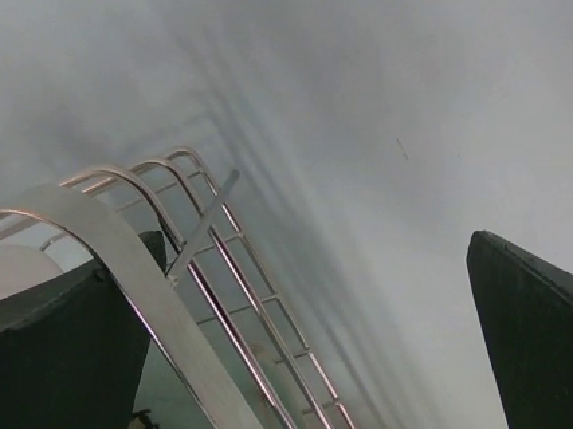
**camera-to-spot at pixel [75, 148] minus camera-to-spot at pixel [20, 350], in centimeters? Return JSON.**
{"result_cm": 15.1}

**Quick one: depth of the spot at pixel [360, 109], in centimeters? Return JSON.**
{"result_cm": 20.3}

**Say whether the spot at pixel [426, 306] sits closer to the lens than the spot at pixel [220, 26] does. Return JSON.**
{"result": false}

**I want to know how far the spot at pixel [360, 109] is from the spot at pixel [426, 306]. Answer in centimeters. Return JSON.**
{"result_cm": 9.3}

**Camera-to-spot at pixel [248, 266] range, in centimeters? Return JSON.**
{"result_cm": 24.0}

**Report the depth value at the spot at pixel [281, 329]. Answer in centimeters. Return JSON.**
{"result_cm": 24.9}

